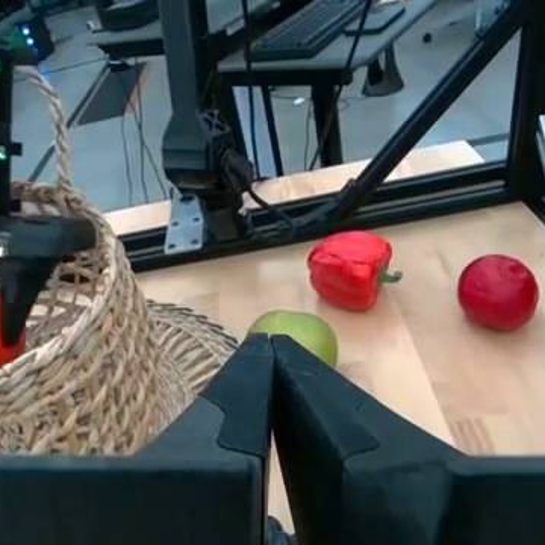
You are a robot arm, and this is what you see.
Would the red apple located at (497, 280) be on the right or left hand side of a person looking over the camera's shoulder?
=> Right.
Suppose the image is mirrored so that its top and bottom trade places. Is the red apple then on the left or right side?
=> Right.
